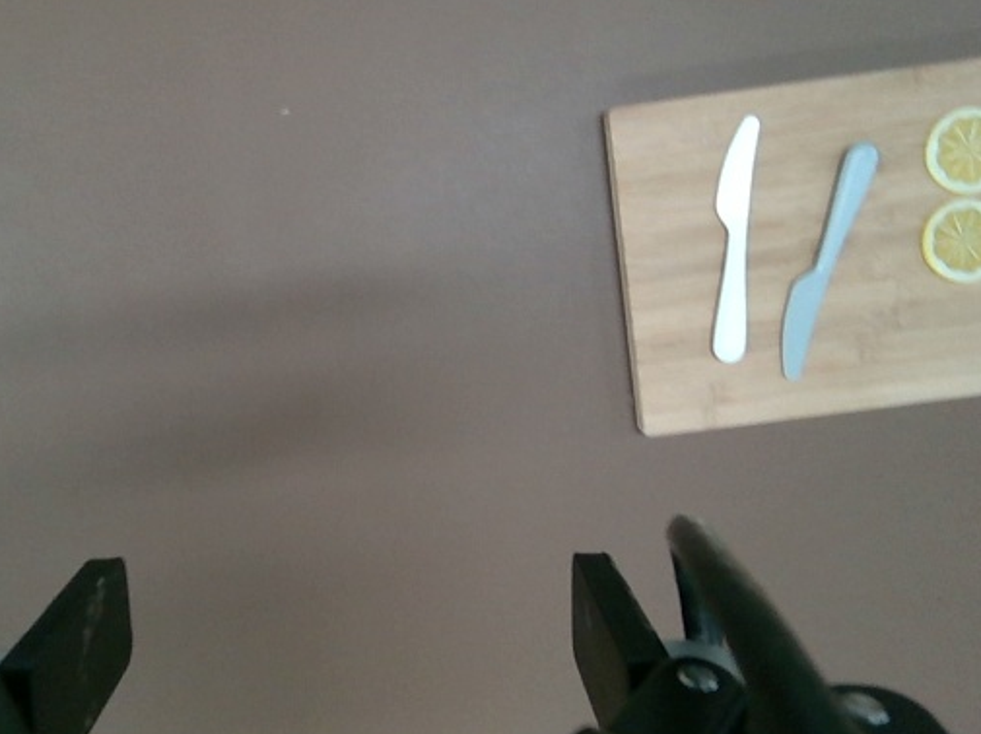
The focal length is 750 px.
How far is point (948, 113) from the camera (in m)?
0.527
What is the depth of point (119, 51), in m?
0.545
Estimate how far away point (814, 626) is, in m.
0.572
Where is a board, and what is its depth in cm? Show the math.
Pixel: (906, 336)
Endpoints: (806, 82), (848, 411)
Span in the image = √((848 − 806)² + (411 − 82)²) = 332 px
Real span ≈ 24.1 cm
Distance from the camera = focal length × real span / span in the image = 750 × 24.1 / 332 = 54.4 cm
